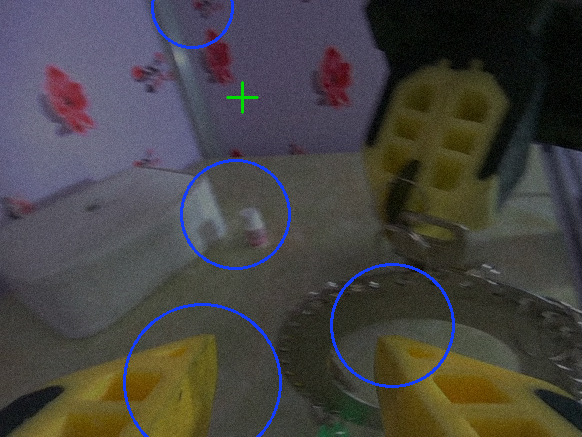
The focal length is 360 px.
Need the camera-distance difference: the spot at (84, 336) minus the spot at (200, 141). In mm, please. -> -509
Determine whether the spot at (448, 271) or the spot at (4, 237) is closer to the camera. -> spot at (448, 271)
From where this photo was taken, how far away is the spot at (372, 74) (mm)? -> 669
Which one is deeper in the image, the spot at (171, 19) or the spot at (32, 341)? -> spot at (171, 19)
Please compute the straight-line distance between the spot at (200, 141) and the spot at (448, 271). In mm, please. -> 861
